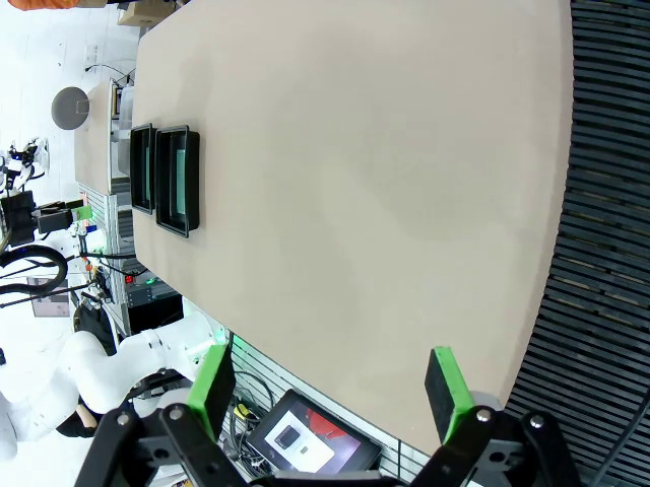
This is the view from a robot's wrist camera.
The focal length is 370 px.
Judging from the image, how far is the spot at 91,346 from the spot at 532,89? [cm]
96.0 cm.
please estimate depth for the spot at 189,125
[cm]
58.3 cm.
Okay, how far behind the spot at 373,423 does the spot at 295,370 sit? [cm]
8.6 cm.
what depth is the spot at 532,89 at
[cm]
22.7 cm.
